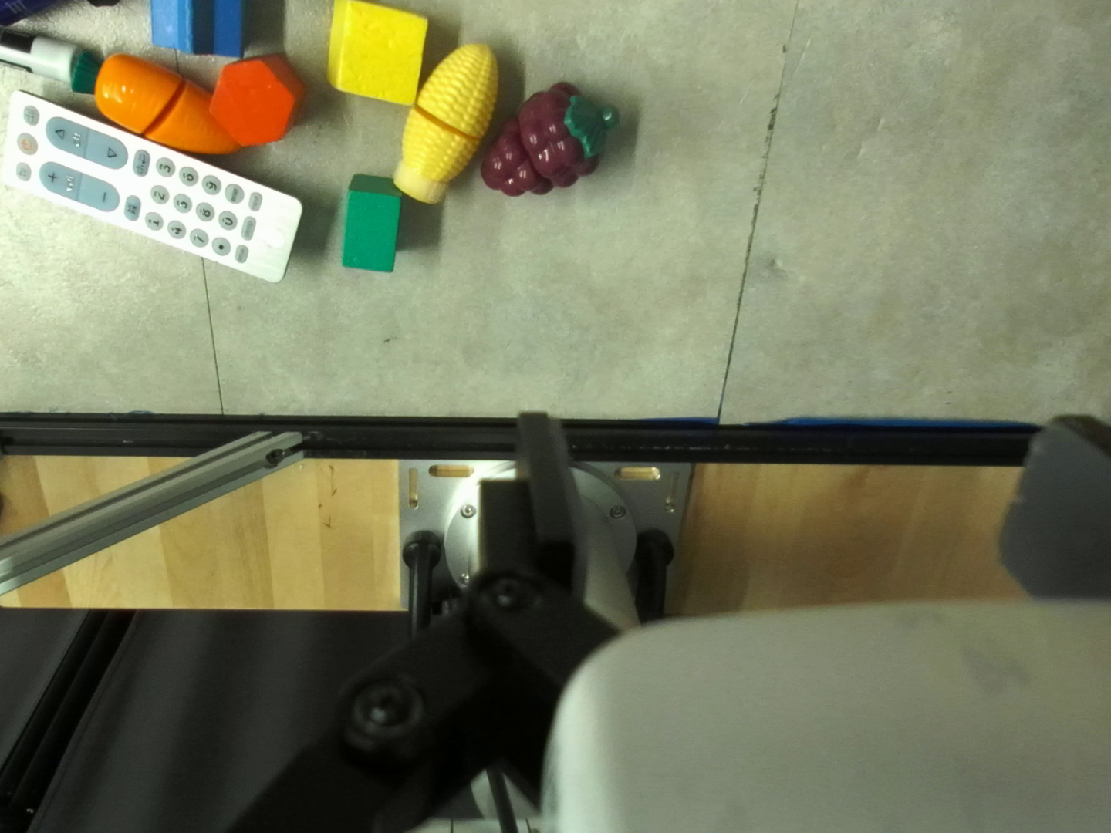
The distance from the remote seen at (79, 163) to the marker seen at (42, 56) is 5.0 cm.
Width-wise, the remote seen at (79, 163) comes in at 4.7 cm.
Comparing the yellow toy corn cob seen at (449, 116) with the remote seen at (79, 163) by longest dimension, the larger is the remote.
The real width of the yellow toy corn cob seen at (449, 116) is roughly 3.5 cm.
From where the picture was taken, the yellow toy corn cob seen at (449, 116) is about 39.1 cm away.
